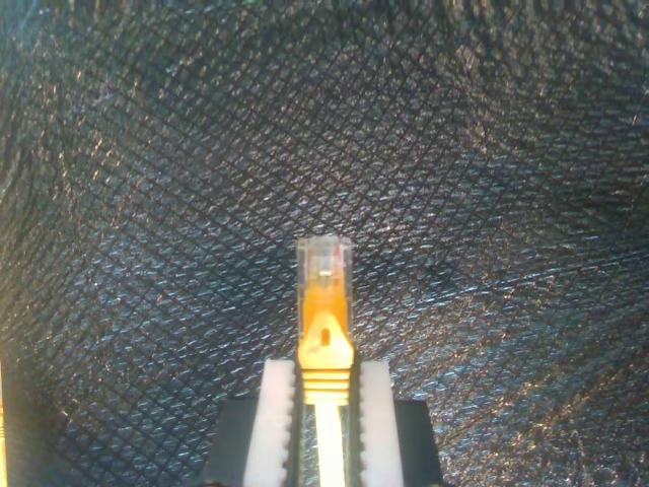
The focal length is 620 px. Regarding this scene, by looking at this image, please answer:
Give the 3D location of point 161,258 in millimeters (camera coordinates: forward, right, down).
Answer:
(383, -105, 11)

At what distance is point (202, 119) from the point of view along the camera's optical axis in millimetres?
393

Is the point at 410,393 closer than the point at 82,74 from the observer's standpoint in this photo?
Yes

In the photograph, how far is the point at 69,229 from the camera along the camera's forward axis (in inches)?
15.32

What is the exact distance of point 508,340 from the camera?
0.37 m

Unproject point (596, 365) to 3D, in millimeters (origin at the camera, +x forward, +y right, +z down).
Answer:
(362, 154, 73)

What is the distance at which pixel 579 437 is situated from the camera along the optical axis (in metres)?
0.35

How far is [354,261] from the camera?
1.243 ft

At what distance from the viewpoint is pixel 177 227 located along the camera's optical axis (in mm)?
385

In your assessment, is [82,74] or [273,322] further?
[82,74]

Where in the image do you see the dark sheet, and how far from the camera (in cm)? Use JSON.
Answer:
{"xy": [153, 152], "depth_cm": 39.2}

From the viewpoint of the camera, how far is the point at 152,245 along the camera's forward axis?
0.39 meters

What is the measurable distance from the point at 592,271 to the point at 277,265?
190 mm

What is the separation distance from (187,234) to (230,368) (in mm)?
87

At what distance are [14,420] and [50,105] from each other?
19.7 centimetres

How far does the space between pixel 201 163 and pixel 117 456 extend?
0.18 m

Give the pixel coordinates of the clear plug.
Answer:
[325,266]

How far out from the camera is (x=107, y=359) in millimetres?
376
